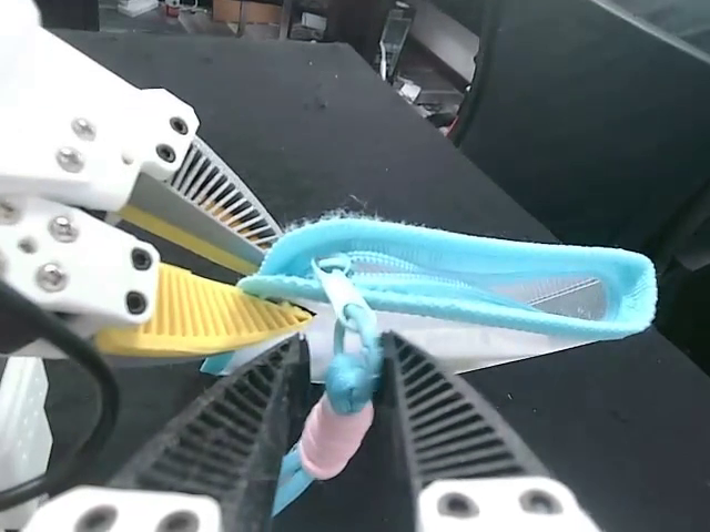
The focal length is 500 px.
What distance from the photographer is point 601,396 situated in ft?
1.22

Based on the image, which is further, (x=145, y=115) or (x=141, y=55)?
(x=141, y=55)

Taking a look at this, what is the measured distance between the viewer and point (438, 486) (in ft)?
0.26

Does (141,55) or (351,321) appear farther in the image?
(141,55)

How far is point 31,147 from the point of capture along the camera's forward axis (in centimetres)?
10.0

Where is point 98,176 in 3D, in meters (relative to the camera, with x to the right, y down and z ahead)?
(-0.055, -0.018, 0.111)

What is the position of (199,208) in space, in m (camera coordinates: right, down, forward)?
(-0.048, -0.016, 0.160)

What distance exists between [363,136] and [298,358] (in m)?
0.44

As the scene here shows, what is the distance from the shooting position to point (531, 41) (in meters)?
0.73

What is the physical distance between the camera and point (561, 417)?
0.35 m

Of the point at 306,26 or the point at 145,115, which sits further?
the point at 306,26

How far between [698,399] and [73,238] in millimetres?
456

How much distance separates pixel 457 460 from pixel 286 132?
455 millimetres

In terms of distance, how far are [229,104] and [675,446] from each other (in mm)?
483

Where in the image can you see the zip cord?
(344,382)

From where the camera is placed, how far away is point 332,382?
0.404 ft

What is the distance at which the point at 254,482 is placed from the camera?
3.47 inches

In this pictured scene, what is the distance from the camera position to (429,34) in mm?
2543
